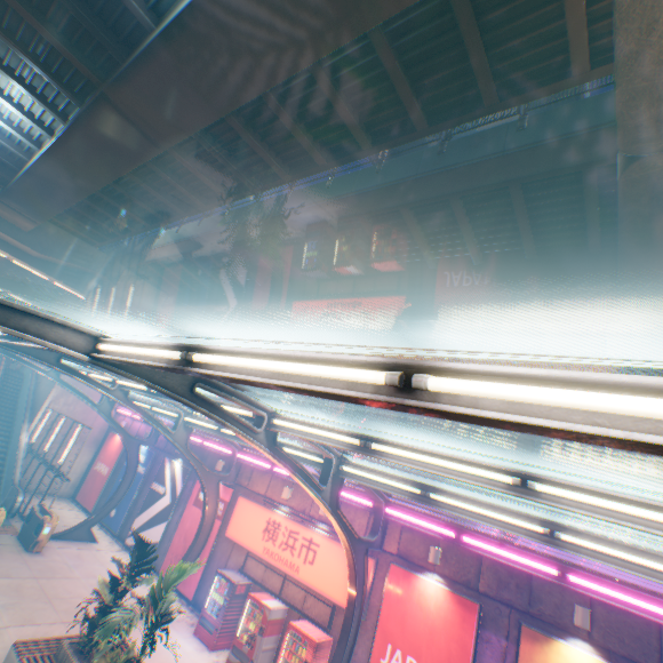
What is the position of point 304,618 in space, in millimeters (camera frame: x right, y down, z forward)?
(-878, 9181, 11799)

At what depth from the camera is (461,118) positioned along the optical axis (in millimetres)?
9326

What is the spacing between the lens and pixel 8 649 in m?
9.03

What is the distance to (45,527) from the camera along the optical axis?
47.7 feet

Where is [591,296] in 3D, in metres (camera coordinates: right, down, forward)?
(8.21, -1.12, 11.81)

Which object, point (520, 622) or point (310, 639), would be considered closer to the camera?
point (520, 622)

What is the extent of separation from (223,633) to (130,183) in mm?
18639

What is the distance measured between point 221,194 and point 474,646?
1695 cm

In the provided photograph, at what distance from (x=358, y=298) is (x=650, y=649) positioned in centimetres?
1315

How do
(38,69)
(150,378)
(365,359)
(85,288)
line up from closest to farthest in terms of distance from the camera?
(365,359), (150,378), (38,69), (85,288)

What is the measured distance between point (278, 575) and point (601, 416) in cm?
1475

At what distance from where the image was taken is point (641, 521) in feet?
13.1

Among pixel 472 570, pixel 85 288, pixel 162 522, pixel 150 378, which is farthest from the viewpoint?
pixel 85 288

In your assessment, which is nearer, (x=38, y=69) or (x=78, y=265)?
(x=38, y=69)

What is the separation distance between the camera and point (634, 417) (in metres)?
1.53

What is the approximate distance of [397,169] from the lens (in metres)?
13.7

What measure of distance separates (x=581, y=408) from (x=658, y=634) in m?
10.6

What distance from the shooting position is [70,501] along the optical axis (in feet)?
74.3

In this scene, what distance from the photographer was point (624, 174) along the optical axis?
7945 millimetres

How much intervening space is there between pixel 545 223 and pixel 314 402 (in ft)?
113

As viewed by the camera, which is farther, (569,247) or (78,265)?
(78,265)

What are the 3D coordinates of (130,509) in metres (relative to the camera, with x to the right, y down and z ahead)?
(-10.87, 9.59, 19.58)

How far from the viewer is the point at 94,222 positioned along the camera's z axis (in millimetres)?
21836
